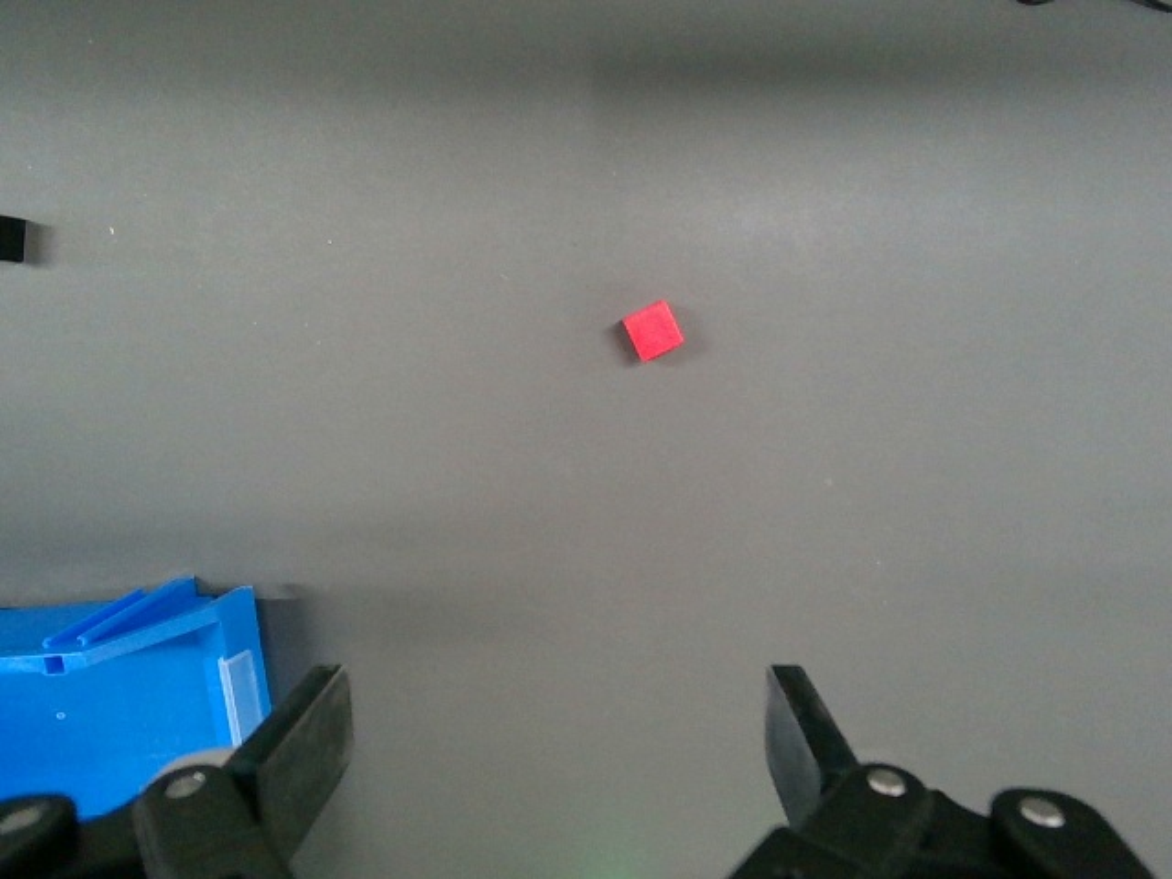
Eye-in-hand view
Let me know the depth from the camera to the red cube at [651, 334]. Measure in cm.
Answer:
around 54.2 centimeters
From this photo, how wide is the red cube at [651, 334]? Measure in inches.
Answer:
around 1.5 inches
